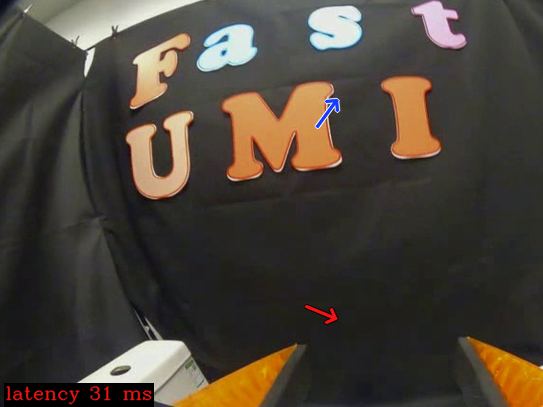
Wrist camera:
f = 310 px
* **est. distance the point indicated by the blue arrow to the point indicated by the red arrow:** 0.875 m
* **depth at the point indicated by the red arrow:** 1.007 m
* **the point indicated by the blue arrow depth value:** 1.023 m
